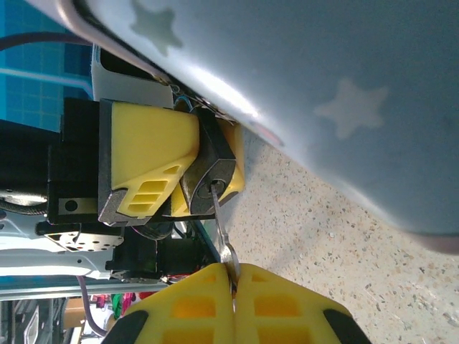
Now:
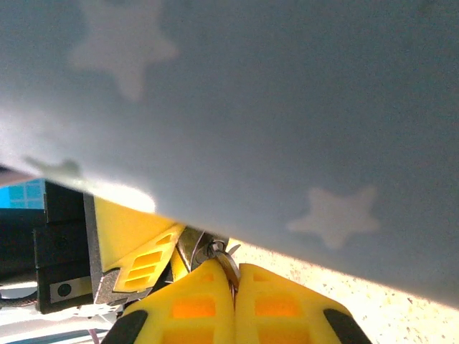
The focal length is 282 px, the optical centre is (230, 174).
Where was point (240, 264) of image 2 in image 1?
on the gripper
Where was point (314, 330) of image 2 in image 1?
on the gripper
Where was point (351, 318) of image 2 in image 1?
on the gripper
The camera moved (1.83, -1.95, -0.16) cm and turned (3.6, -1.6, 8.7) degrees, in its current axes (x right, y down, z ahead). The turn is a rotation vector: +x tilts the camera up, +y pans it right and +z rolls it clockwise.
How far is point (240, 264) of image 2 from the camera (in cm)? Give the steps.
In image 1: it moves with the camera, so can't triangulate
Depth ≈ 8.9 cm
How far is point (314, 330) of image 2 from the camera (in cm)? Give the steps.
In image 1: it moves with the camera, so can't triangulate
Depth ≈ 5.7 cm
